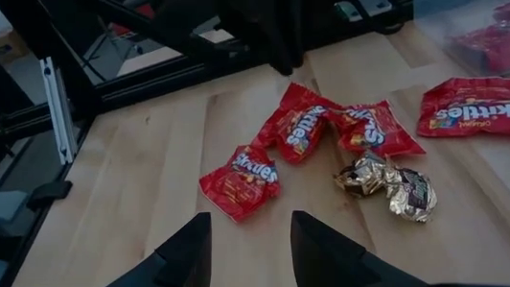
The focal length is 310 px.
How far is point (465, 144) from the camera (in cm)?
24.1
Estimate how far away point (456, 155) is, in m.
0.237
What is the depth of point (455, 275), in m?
0.185
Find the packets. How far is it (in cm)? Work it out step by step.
Position in the image: (241, 176)
Opposite edges: (216, 206), (271, 159)
Apparent span = √((271 − 216)² + (206 − 159)²) = 72 px
True span ≈ 6.5 cm
Distance from the camera = focal length × true span ÷ apparent span = 310 × 6.5 ÷ 72 = 28.0 cm
